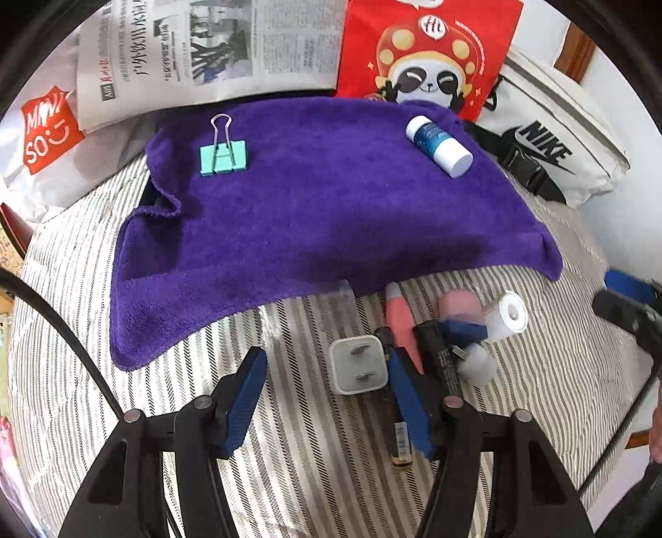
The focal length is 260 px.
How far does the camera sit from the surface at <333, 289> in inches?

5.7 inches.

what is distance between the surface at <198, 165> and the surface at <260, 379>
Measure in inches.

approx 7.8 inches

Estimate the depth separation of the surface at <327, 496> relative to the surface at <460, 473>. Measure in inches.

2.4 inches more distance.

